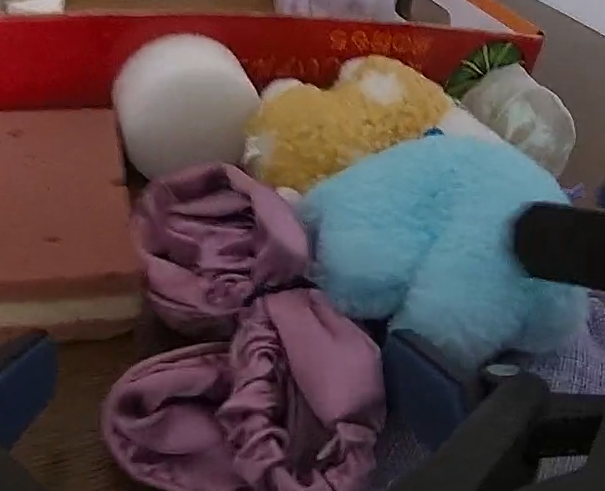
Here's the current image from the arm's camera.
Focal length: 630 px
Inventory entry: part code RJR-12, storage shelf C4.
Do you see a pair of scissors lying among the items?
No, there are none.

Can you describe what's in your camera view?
Soft items, including a fluffy light blue plush, a yellow and white fuzzy toy, shiny mauve fabric, a white rounded object and a pinkish block, lie in front of a red panel with the gripper at the edges.

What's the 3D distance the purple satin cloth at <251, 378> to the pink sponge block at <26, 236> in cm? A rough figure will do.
About 8 cm.

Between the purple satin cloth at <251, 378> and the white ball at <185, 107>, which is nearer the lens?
The purple satin cloth.

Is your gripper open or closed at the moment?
Your gripper is open.

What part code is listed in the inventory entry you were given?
RJR-12

